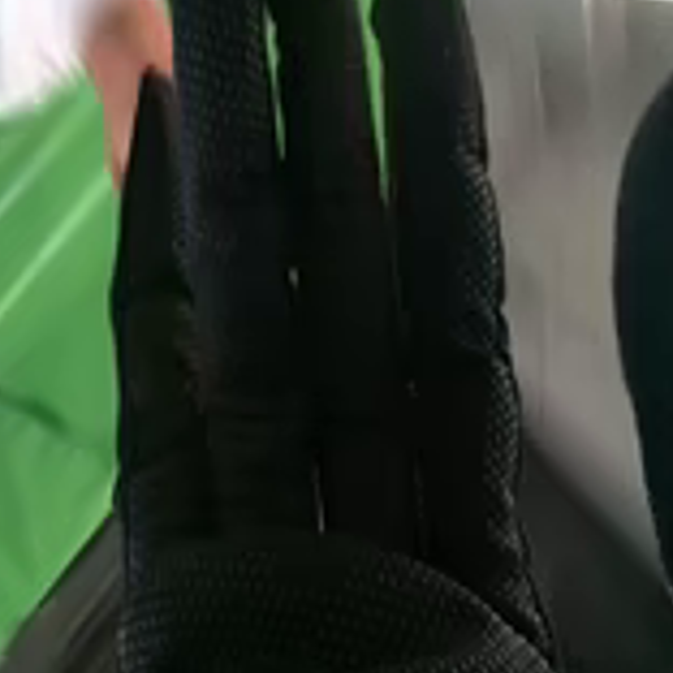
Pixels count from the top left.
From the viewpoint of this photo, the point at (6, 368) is 1.19 meters away.
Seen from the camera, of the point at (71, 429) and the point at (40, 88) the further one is the point at (71, 429).
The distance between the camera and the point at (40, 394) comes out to 1.24 meters.
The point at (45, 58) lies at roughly 0.71 meters from the camera.
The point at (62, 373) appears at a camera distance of 1.25 meters.
